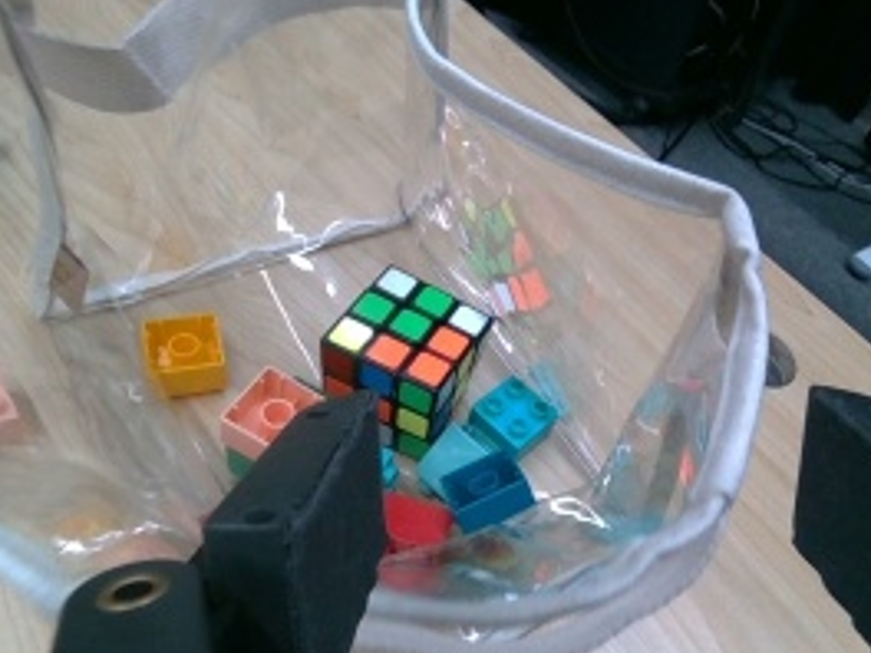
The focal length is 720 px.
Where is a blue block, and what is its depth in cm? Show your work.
Pixel: (486, 489)
Edge pixels: (451, 509), (522, 474)
Span in the image = √((522 − 451)² + (509 − 474)²) = 79 px
Real span ≈ 3.3 cm
Distance = focal length × real span ÷ span in the image = 720 × 3.3 ÷ 79 = 30.1 cm
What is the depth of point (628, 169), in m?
0.179
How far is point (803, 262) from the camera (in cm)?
169.7
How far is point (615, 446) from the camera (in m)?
0.358
